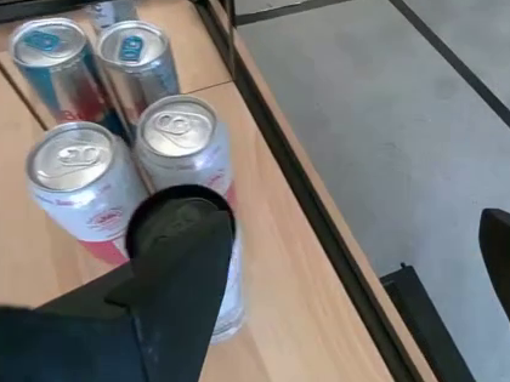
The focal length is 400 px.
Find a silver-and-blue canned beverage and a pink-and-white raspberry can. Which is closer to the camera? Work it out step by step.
Silver-and-blue canned beverage: at (51, 52), depth ≈ 27.8 cm
Pink-and-white raspberry can: at (86, 186), depth ≈ 24.0 cm
Comparison: 24.0 < 27.8
Closer: pink-and-white raspberry can
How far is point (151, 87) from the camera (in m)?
0.299
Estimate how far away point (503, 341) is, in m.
1.167
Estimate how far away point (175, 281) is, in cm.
7.3
